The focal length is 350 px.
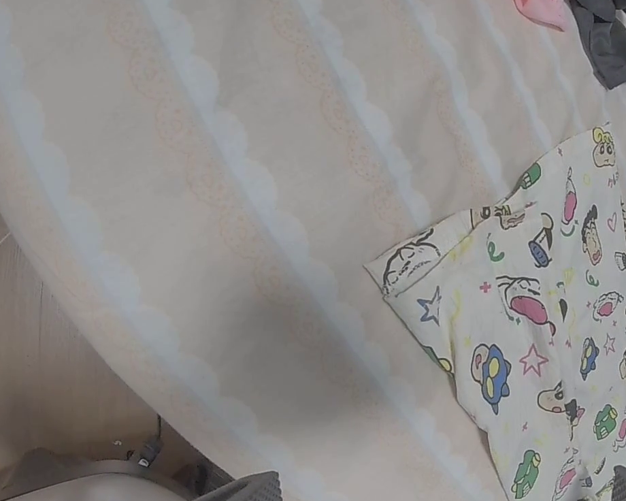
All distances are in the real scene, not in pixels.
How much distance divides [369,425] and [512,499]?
6.88 inches

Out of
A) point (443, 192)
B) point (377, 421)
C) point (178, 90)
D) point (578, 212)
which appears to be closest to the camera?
point (178, 90)

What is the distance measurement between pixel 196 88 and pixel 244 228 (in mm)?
71

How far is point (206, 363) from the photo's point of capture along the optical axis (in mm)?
171

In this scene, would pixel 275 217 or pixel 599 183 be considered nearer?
pixel 275 217

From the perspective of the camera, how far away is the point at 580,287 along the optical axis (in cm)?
27.0

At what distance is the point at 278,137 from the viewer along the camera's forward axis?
186 mm

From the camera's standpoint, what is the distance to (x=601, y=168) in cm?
27.6

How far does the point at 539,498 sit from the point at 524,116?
0.35 meters

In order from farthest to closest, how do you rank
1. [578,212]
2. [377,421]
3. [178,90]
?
[578,212]
[377,421]
[178,90]

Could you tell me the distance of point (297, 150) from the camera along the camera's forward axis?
0.620 ft

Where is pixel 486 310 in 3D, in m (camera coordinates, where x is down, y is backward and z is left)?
(0.037, -0.208, -0.111)

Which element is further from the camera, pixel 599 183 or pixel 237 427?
pixel 599 183

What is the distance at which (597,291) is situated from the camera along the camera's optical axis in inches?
10.97

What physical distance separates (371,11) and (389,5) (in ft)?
0.06

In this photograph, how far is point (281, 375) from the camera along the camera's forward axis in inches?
7.11

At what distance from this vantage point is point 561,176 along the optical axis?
0.837ft

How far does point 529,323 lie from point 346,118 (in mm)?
187

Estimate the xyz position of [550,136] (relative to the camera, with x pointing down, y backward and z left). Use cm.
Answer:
(-11.0, -26.0, -19.9)

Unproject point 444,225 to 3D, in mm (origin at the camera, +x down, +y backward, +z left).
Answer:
(-16, -199, -75)

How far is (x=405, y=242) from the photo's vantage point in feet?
0.65

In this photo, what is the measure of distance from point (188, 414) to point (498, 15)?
0.36m

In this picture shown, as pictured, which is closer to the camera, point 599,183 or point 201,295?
point 201,295
